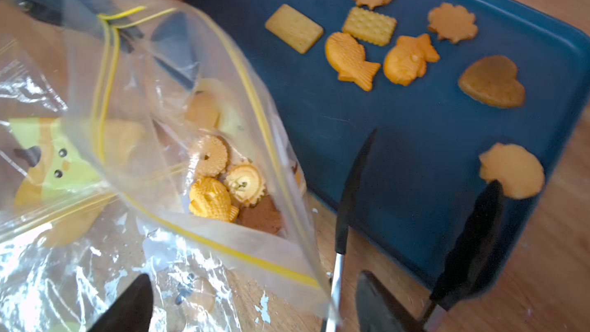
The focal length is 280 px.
1. The cookies at (x=350, y=59): lateral and vertical shift needed to align the TCP?
(1) left: 3.5 in; up: 1.0 in
(2) right: 3.5 in; down: 1.0 in
(3) left: 3.5 in; down: 1.0 in
(4) right: 3.5 in; up: 1.0 in
4
2. Determine the axial distance between the fingertips and the cookies at (x=350, y=59).
(1) 5.3 in
(2) 12.5 in
(3) 8.2 in
3
